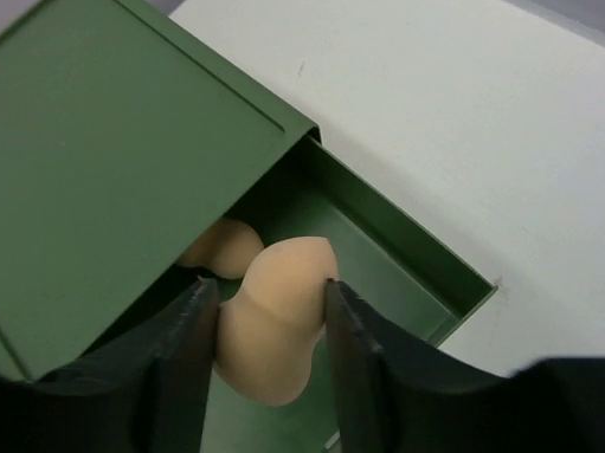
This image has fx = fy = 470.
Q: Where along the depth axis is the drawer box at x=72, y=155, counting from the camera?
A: About 0.233 m
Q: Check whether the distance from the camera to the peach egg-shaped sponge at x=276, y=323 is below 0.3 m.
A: Yes
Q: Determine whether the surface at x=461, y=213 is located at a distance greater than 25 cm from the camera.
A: Yes
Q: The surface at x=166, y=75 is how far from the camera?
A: About 0.243 m
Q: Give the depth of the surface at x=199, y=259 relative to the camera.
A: About 0.250 m
